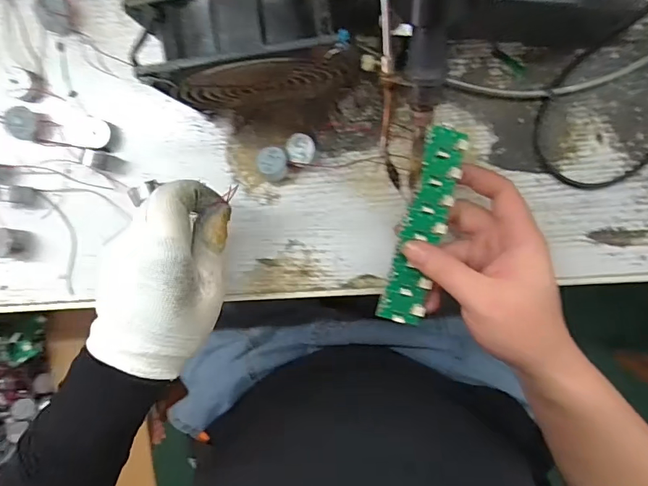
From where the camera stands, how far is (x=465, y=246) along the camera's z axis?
1.079 ft

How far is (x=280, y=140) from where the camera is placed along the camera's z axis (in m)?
0.347

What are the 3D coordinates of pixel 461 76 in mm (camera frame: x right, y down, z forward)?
(105, -128, 341)

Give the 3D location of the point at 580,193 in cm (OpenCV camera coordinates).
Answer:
(19.8, -3.8, 34.7)

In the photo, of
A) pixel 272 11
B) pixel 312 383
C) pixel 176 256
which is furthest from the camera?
pixel 312 383

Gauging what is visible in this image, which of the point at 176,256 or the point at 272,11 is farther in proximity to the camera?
the point at 176,256

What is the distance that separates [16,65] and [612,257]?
1.603 ft

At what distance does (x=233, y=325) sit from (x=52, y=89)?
0.977ft

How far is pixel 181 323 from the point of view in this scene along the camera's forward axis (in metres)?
0.272

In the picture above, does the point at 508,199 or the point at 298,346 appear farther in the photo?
the point at 298,346

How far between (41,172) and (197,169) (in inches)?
4.95

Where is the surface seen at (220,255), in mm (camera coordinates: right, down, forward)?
(-69, 8, 295)

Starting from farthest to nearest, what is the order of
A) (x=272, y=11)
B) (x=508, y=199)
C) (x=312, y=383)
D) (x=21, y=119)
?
(x=312, y=383) → (x=21, y=119) → (x=508, y=199) → (x=272, y=11)

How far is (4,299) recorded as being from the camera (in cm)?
36.9

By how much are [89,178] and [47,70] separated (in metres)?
0.092

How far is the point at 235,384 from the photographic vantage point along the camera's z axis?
0.482m

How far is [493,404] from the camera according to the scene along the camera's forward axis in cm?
38.3

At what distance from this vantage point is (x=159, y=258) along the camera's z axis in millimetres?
259

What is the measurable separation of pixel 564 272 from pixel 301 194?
21.7 centimetres

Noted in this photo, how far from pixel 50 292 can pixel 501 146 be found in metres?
0.381

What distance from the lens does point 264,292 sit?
0.361 meters

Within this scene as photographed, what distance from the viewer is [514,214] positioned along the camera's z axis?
0.292m

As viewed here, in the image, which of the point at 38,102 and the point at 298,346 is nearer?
the point at 38,102
